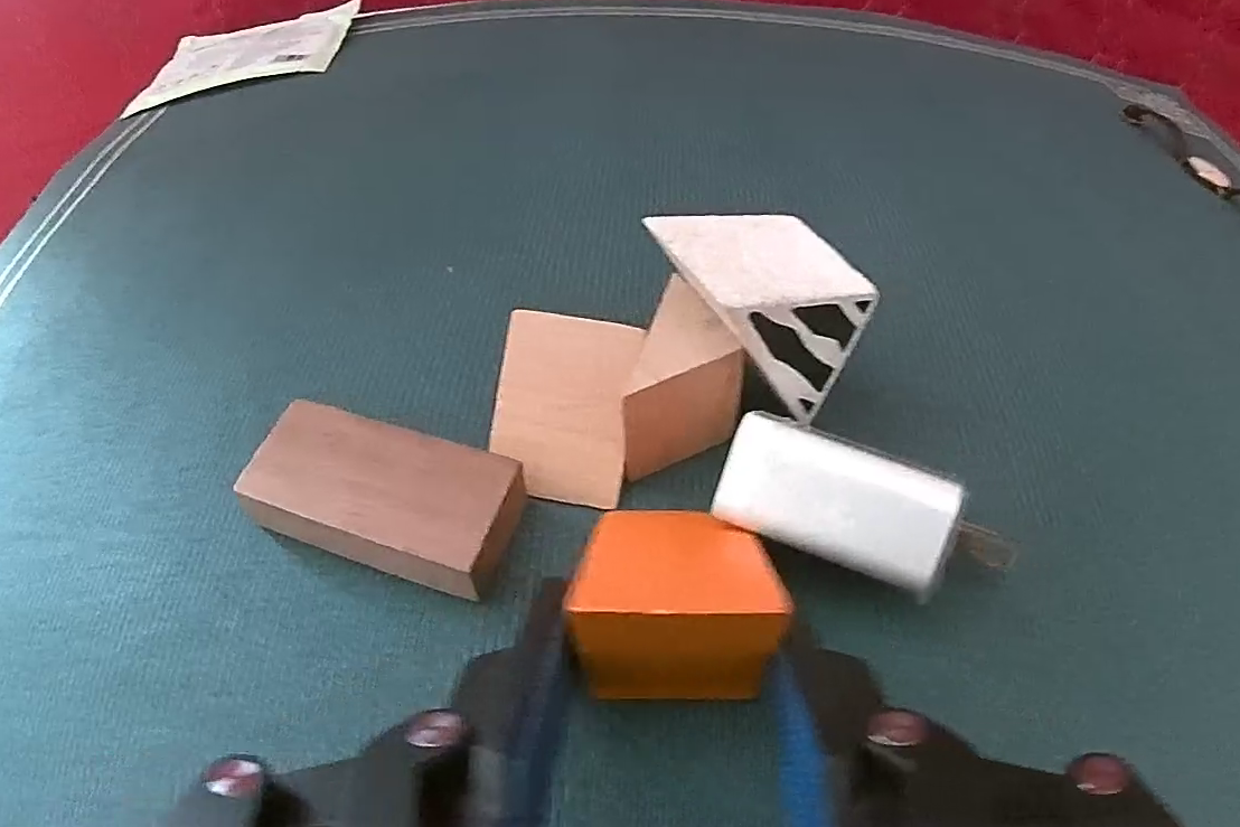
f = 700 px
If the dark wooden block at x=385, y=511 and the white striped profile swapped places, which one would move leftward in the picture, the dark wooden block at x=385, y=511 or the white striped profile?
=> the white striped profile
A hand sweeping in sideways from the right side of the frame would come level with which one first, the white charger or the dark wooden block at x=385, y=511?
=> the white charger
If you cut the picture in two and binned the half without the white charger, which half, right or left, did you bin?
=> left
